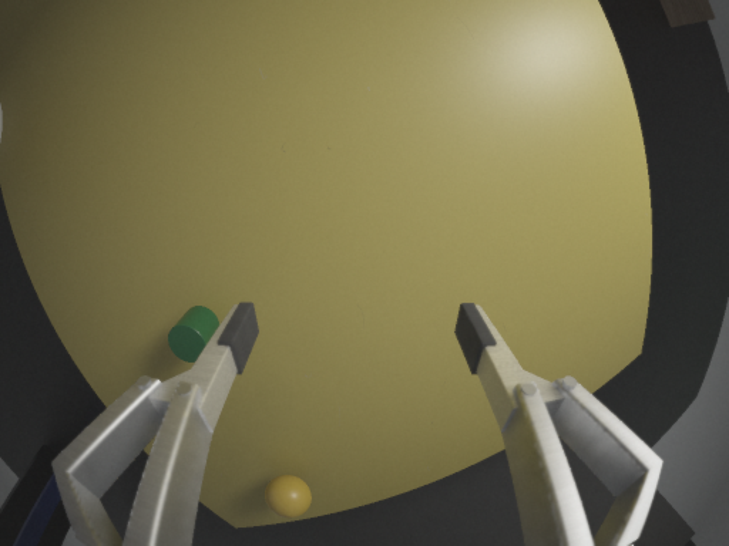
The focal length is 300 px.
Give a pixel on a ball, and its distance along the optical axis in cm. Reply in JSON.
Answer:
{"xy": [288, 496], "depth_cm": 20.3}

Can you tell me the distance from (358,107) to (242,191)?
0.272 ft

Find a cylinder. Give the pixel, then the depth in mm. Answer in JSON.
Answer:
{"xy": [192, 333], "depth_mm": 154}

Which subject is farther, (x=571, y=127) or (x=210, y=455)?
(x=210, y=455)

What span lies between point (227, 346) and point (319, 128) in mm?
128

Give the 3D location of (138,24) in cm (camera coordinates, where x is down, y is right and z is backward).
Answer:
(-16.7, -15.2, -11.5)

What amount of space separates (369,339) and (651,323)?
247.5 cm

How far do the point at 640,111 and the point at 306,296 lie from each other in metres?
1.997

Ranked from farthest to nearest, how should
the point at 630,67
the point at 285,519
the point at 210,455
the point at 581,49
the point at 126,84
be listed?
the point at 630,67
the point at 285,519
the point at 210,455
the point at 581,49
the point at 126,84

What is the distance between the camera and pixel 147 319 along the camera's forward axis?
0.176m

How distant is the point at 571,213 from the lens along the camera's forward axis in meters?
0.199

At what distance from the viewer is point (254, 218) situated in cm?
16.9

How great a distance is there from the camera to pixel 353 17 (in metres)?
0.140

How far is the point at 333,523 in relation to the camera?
455 millimetres

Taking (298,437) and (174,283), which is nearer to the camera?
(174,283)

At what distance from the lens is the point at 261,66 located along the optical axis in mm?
142

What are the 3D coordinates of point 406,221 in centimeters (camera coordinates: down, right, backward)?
(-3.2, 2.6, -18.3)

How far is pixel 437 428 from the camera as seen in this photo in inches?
9.50

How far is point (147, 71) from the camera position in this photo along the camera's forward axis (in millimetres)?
129
